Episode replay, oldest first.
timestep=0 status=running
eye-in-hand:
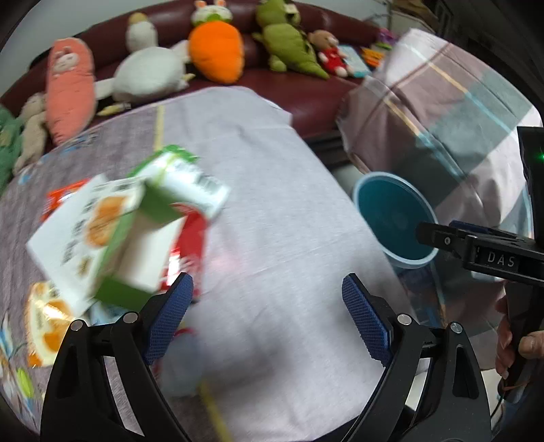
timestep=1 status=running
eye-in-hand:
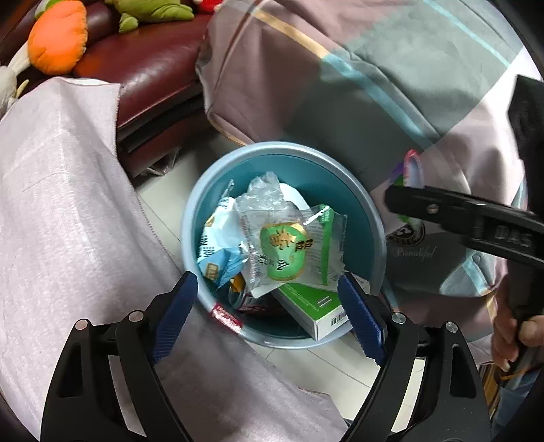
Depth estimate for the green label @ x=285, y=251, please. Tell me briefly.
About 165mm.
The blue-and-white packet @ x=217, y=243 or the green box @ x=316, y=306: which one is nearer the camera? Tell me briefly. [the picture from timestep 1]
The green box, I think.
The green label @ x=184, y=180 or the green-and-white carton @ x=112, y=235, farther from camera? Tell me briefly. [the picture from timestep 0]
Probably the green label.
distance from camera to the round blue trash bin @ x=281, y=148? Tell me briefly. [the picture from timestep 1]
Maybe 246mm.
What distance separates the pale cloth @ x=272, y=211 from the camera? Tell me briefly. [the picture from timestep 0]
Approximately 270mm.
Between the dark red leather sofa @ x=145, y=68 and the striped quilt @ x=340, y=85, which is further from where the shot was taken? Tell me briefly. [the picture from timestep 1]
The dark red leather sofa.
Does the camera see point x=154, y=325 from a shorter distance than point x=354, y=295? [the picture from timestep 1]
Yes.
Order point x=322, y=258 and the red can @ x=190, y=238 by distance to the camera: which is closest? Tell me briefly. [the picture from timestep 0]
The red can @ x=190, y=238 sits closer.
